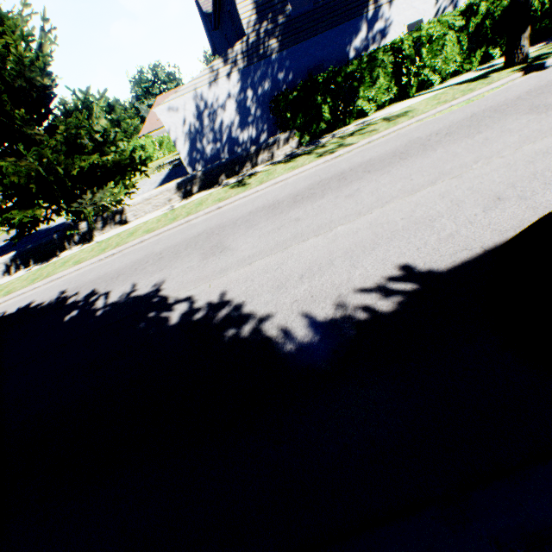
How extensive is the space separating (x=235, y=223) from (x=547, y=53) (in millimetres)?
12184

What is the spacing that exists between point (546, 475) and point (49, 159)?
1311 cm

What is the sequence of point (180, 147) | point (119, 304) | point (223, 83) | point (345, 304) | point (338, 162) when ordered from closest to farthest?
point (345, 304), point (119, 304), point (338, 162), point (223, 83), point (180, 147)

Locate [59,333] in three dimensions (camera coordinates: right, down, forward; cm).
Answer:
(-454, 121, 580)

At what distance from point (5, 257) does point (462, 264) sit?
15.6 meters

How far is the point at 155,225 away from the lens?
9664mm

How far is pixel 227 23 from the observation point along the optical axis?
15.3 m

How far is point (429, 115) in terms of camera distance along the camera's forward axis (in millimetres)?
8727

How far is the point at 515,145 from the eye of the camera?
526cm

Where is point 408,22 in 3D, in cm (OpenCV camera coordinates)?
(613, -1172, 1278)

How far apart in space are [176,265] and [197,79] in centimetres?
1046

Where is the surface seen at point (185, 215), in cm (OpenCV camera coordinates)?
(-305, -206, 933)

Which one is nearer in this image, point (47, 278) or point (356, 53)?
point (47, 278)

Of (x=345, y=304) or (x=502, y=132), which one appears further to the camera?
(x=502, y=132)

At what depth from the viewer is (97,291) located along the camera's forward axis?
691 cm

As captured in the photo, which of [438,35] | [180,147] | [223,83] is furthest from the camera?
[180,147]

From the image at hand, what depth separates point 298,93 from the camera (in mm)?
10422

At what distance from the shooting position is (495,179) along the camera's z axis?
15.0ft

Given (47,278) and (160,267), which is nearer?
(160,267)

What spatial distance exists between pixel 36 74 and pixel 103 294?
322 inches

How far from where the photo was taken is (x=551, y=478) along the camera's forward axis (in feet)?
5.67

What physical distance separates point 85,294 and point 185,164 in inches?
366

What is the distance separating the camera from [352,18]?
12328 millimetres
